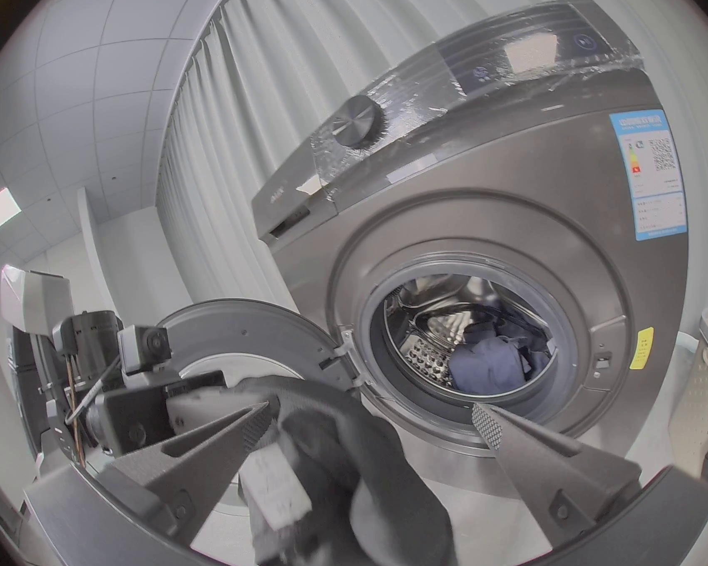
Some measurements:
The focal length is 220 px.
Q1. What's the depth to the point at (x=380, y=139)?
A1. 20.3 centimetres

Q2. I want to know how far the point at (x=378, y=293) is from the camera.
A2. 30.5 centimetres

Q3. How far back from the lens is the point at (x=438, y=308)?
A3. 60.0 centimetres

Q4. Checking: how far is the point at (x=412, y=345) from my camera right now?
A4. 62.8 centimetres

Q5. What's the depth to the point at (x=237, y=306)?
A5. 32.3 centimetres

Q6. what depth is the point at (x=376, y=337) at
A6. 37.7 centimetres

Q7. Determine the distance from the point at (x=364, y=111) to the point at (x=380, y=139).
A7. 3.5 centimetres

